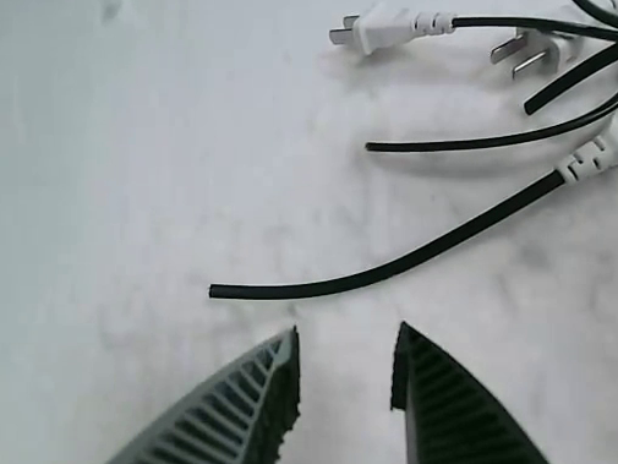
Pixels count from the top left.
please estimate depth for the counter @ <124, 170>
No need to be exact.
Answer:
I'd say 27 centimetres.
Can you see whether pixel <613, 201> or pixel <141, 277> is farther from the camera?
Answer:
Pixel <141, 277> lies farther out.
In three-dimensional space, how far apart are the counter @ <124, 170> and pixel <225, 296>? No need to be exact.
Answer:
About 9 centimetres apart.
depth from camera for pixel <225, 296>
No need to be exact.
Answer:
The camera is 21 centimetres from pixel <225, 296>.
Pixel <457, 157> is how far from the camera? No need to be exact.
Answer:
20 centimetres.
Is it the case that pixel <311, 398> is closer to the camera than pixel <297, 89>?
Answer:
Yes
